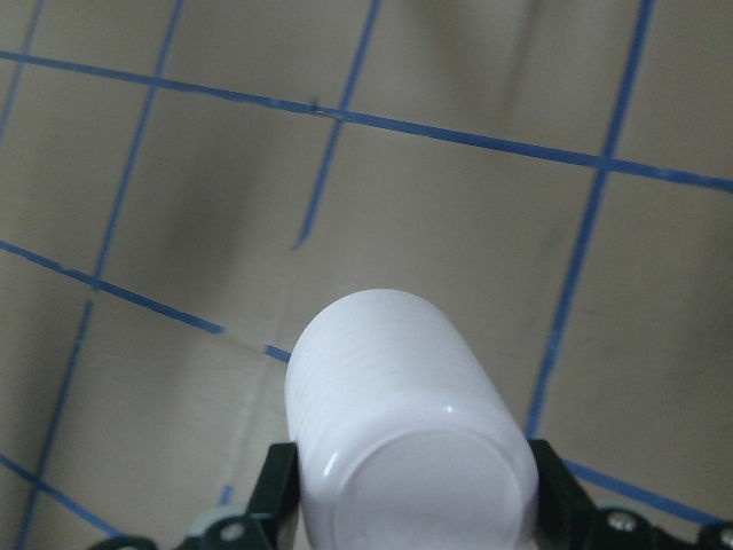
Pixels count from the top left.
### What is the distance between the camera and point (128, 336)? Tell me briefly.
Point (128, 336) sits about 57.9 centimeters away.

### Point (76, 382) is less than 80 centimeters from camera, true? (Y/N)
Y

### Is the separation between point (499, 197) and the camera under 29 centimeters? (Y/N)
N

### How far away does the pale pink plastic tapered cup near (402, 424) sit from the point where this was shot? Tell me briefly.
About 11.9 centimeters.

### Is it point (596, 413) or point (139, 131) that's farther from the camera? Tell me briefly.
Point (139, 131) is deeper.

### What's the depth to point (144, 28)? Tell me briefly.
62.3 centimeters.

